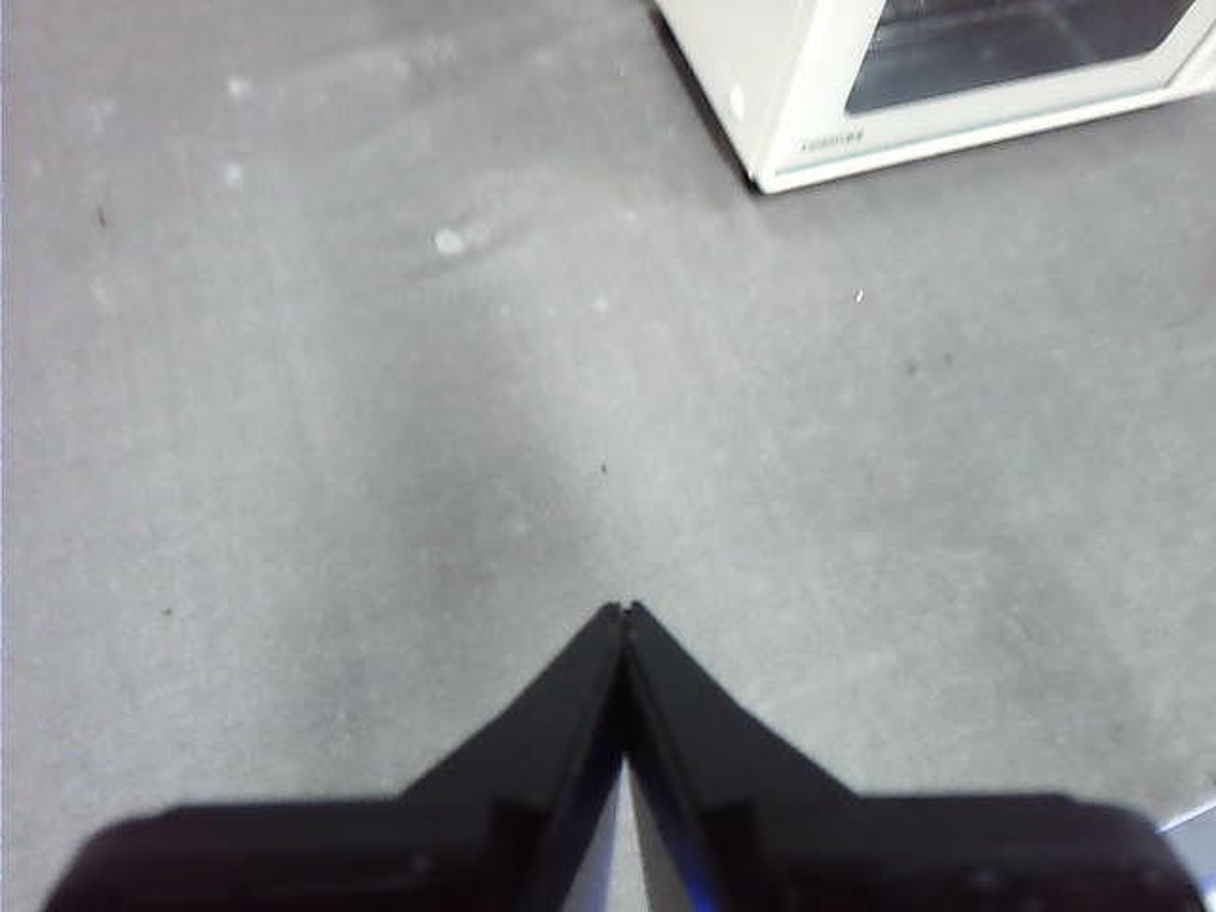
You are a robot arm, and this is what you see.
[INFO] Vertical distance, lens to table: 0.41 m
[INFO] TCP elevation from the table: 0.29 m
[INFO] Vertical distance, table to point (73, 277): 0.00 m
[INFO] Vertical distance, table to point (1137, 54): 0.07 m
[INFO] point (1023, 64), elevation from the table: 0.08 m
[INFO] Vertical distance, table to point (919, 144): 0.04 m
